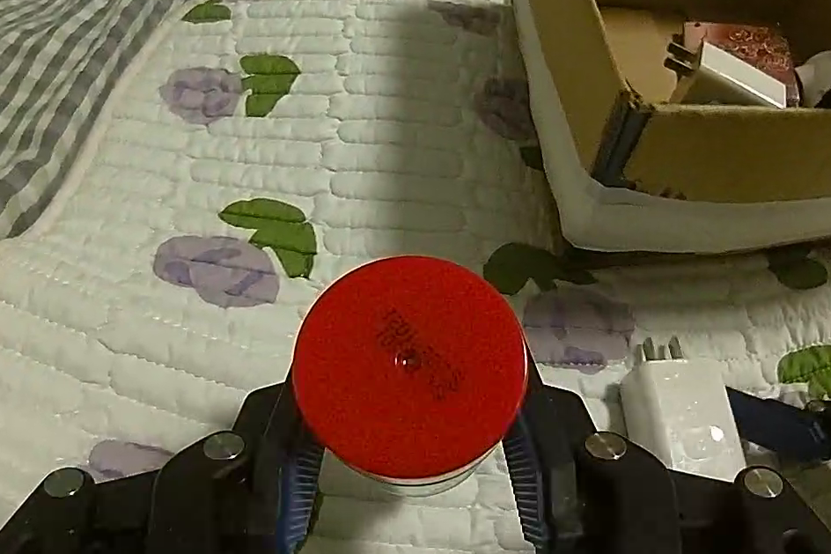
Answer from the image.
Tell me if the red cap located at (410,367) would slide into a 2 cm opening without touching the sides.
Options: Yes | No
No
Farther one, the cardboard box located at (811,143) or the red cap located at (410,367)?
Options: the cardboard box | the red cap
the cardboard box
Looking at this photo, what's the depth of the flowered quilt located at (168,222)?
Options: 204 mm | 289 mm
204 mm
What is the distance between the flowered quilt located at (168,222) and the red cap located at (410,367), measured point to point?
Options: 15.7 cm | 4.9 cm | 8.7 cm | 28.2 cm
15.7 cm
